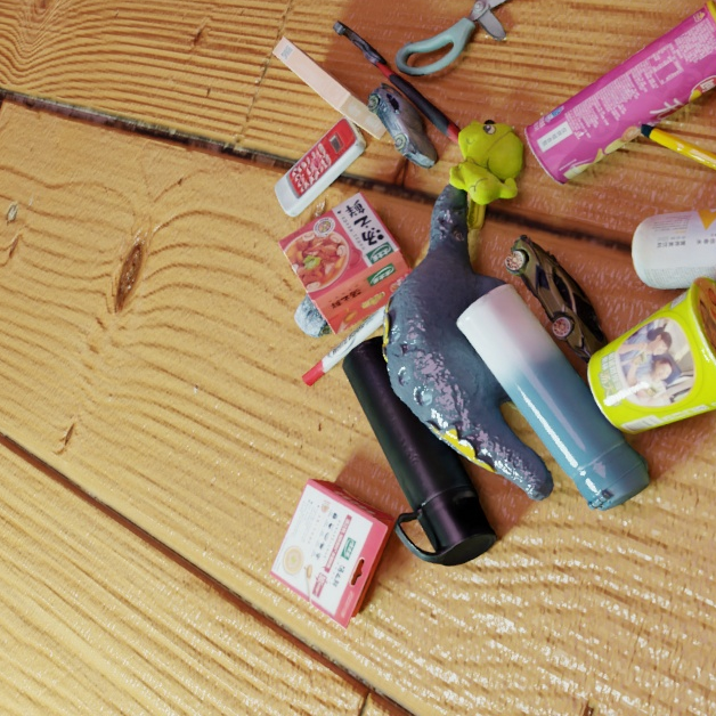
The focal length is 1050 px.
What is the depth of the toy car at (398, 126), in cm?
118.1
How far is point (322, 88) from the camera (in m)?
1.24
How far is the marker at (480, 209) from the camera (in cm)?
112.3
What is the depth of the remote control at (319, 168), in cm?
127.3
